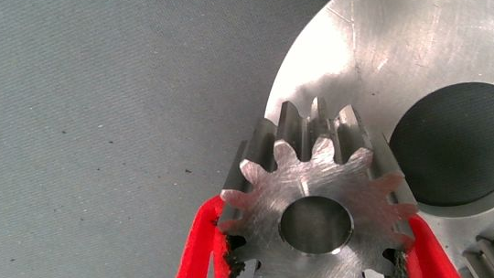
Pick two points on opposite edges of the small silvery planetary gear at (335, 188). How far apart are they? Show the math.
Physical size: about 4.1 cm
Opposite edges: (241, 260), (389, 149)
Apparent size = sqrt((389 - 241)^2 + (260 - 149)^2) = 185 px
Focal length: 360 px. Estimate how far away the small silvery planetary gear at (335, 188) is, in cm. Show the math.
Depth = focal length * physical size / apparent size = 360 * 4.1 / 185 = 8.0 cm
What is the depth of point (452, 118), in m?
0.12
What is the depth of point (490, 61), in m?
0.11
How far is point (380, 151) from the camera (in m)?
0.08
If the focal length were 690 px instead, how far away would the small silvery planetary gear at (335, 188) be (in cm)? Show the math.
Depth = focal length * physical size / apparent size = 690 * 4.1 / 185 = 15.3 cm
